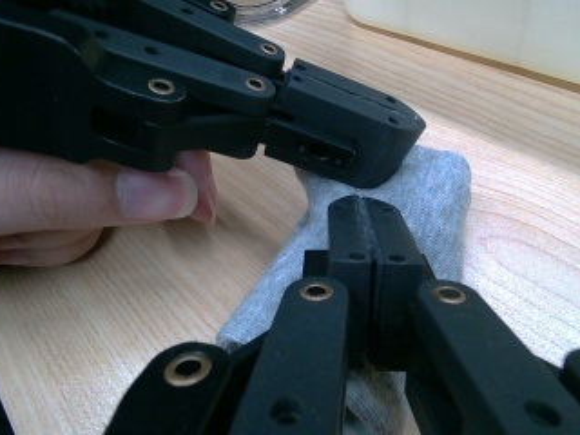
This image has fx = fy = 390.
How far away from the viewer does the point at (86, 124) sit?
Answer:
The camera is 89 millimeters from the point at (86, 124).
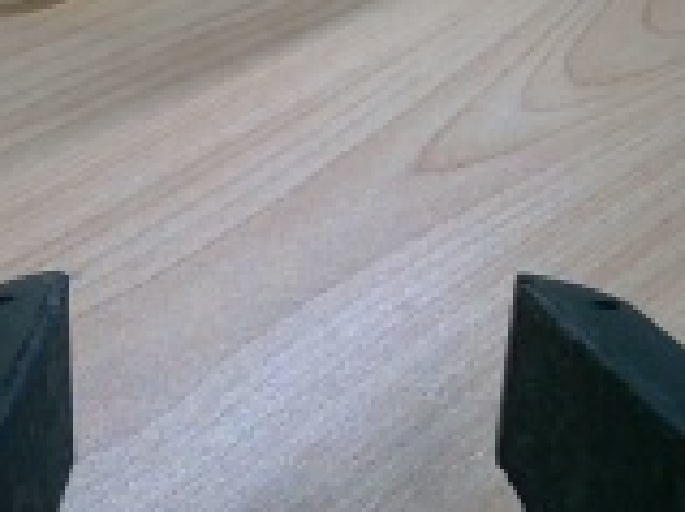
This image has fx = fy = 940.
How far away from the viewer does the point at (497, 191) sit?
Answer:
The camera is 176 millimeters from the point at (497, 191).
